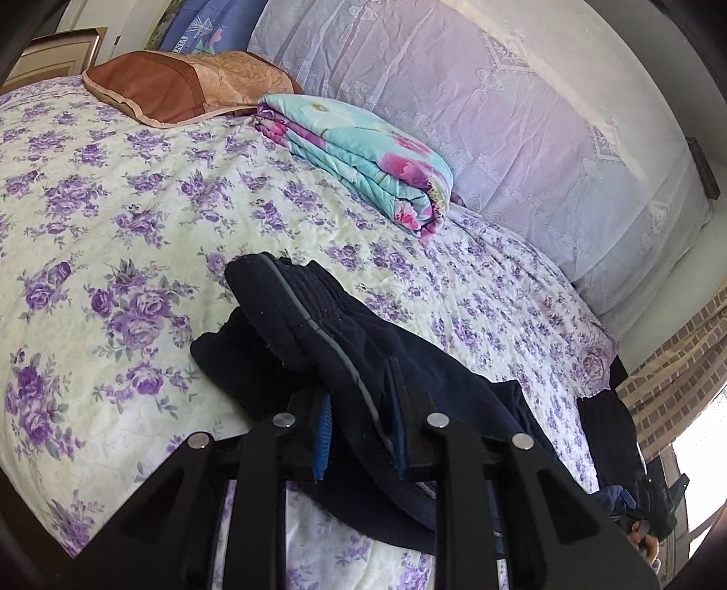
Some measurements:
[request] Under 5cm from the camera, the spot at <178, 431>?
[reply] no
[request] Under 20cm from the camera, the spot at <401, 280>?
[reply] no
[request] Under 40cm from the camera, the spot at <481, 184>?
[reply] no
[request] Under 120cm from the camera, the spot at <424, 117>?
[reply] yes
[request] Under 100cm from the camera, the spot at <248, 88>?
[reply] yes
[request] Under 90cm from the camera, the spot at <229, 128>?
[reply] yes
